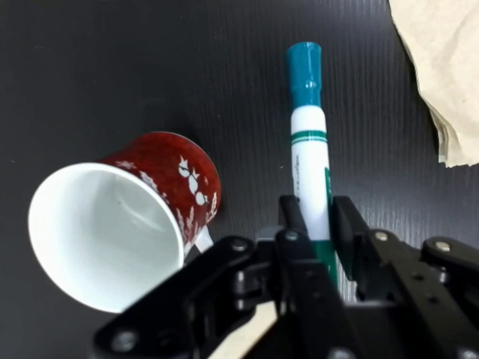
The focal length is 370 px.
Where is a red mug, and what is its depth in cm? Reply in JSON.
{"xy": [123, 208], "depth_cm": 29.6}
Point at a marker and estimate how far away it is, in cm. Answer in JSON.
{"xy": [310, 148], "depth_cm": 17.1}
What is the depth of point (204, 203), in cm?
25.6
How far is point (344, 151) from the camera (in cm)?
26.9
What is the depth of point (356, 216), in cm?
14.6
